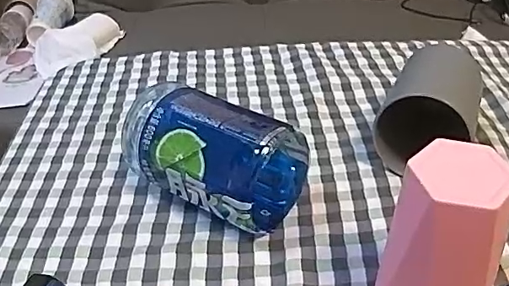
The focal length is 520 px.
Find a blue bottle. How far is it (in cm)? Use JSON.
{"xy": [233, 162], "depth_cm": 29.6}
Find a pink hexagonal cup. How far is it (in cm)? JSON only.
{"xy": [458, 196], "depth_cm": 21.0}
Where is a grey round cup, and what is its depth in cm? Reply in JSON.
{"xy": [435, 94], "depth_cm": 33.0}
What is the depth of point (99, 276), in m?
0.29
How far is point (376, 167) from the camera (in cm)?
37.9
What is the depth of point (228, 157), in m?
0.30
